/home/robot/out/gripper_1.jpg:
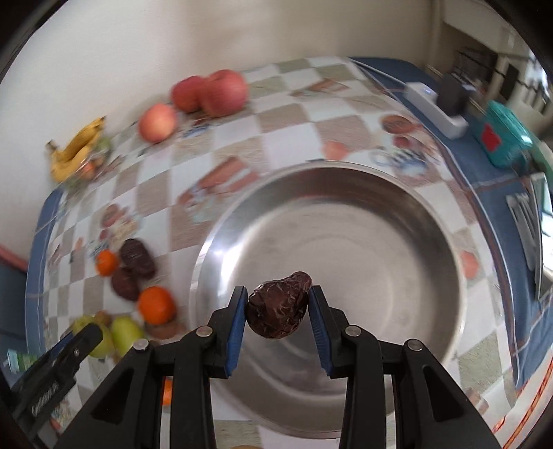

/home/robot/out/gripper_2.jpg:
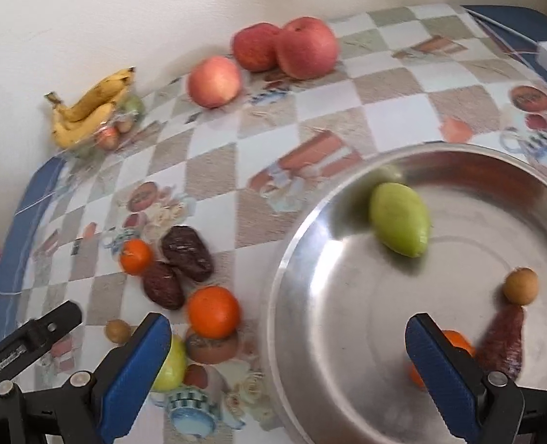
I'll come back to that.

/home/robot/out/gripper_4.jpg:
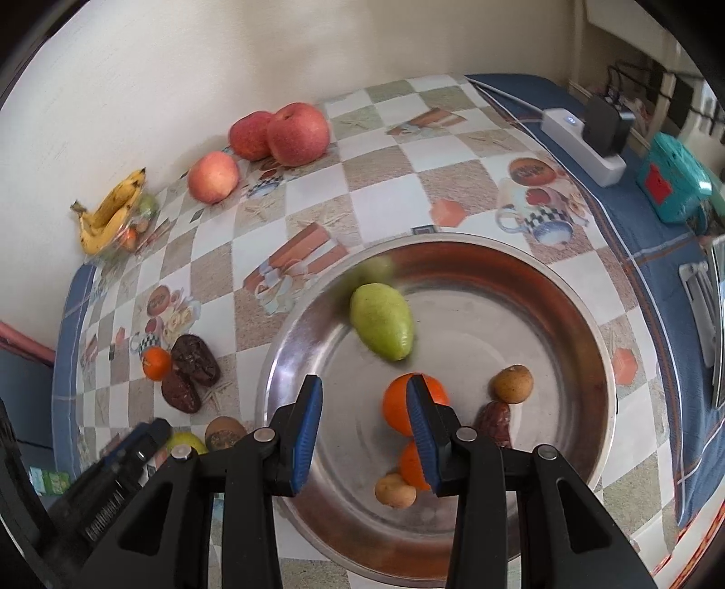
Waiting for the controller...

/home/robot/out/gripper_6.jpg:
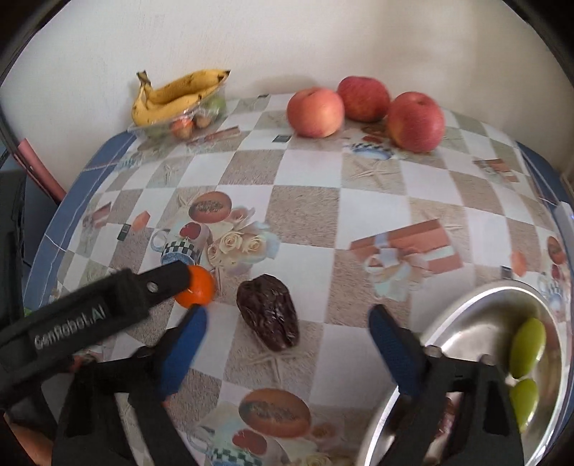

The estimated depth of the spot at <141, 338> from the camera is 166 millimeters.
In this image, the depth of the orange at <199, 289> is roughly 156 millimeters.
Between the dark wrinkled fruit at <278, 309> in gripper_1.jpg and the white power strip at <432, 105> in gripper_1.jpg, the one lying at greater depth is the white power strip.
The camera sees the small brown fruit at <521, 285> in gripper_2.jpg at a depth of 131 millimeters.
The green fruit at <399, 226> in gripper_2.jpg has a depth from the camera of 175 millimeters.
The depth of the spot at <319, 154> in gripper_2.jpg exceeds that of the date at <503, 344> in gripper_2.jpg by 144 millimeters.
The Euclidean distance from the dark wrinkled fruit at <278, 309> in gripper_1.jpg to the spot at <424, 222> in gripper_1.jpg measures 148 millimeters.
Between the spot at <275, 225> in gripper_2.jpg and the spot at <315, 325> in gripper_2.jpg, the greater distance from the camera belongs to the spot at <275, 225> in gripper_2.jpg.
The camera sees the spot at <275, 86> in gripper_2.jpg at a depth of 354 millimeters.
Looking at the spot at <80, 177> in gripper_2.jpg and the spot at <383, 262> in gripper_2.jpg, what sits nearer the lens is the spot at <383, 262> in gripper_2.jpg.
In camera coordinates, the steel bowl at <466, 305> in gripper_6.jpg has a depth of 109 millimeters.
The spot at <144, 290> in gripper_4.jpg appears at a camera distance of 302 millimeters.
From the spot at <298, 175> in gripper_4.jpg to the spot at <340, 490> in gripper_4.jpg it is 313 millimeters.
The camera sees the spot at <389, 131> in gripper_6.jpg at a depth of 225 millimeters.
